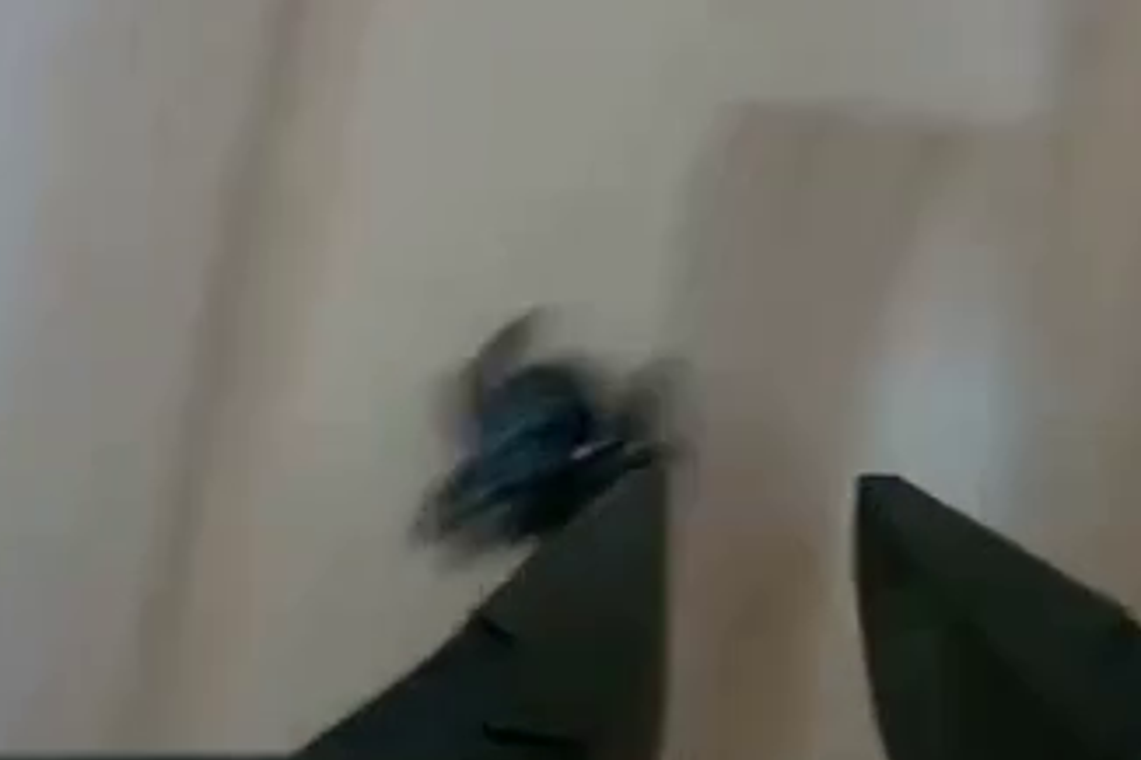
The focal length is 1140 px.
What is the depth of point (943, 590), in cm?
8.0
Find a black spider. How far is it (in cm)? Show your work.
Position in the image: (554, 425)
Endpoints: (455, 418), (641, 465)
Size in the image = sqrt((641 - 455)^2 + (465 - 418)^2) = 192 px
True size ≈ 2.4 cm
Depth = focal length * true size / size in the image = 1140 * 2.4 / 192 = 14.2 cm
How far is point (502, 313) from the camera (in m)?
0.141
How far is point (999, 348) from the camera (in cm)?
13.7
